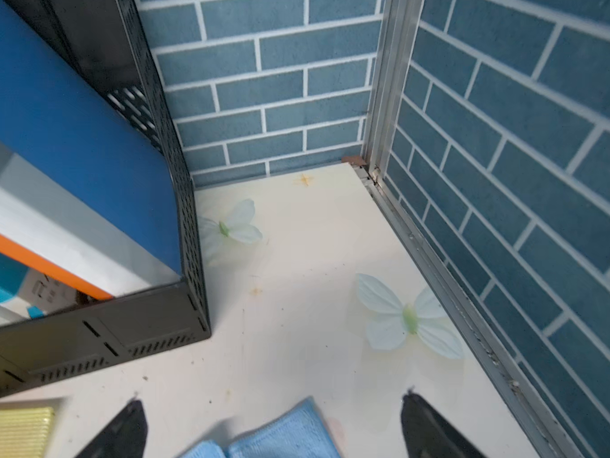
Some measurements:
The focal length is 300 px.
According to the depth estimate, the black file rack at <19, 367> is 225 millimeters from the camera.
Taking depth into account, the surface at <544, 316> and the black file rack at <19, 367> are 469 millimeters apart.
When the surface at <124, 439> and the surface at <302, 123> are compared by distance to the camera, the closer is the surface at <124, 439>.
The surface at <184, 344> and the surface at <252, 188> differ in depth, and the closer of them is the surface at <184, 344>.
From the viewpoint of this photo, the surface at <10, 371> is 224 millimeters away.
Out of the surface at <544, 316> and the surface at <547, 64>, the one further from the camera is the surface at <544, 316>.
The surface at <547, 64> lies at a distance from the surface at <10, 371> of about 500 millimeters.
